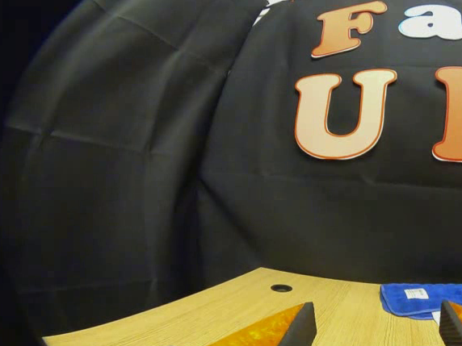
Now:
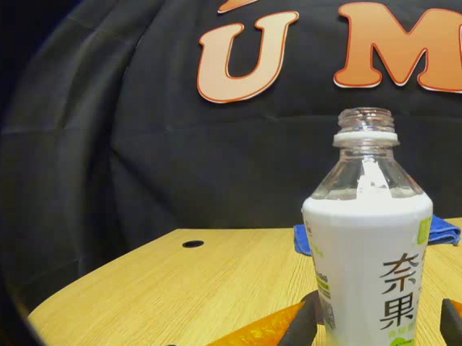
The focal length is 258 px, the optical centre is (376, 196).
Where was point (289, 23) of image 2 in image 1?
[388, 83]
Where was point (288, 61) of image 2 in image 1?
[388, 126]
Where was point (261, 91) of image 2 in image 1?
[361, 153]
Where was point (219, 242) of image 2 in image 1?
[307, 290]
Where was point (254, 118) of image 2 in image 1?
[352, 179]
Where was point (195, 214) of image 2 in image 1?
[285, 260]
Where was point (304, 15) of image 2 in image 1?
[401, 75]
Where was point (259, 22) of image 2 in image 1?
[357, 77]
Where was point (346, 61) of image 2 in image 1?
[445, 133]
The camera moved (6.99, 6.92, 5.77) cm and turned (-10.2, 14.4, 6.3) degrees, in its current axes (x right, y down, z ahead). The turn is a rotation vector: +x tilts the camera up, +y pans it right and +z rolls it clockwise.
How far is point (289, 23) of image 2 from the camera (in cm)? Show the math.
Match in image 1: (388, 83)
Lens distortion: too large to triangulate
Depth: about 52.5 cm
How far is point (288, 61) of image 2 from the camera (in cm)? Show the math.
Match in image 1: (388, 126)
Lens distortion: too large to triangulate
Depth: about 54.6 cm
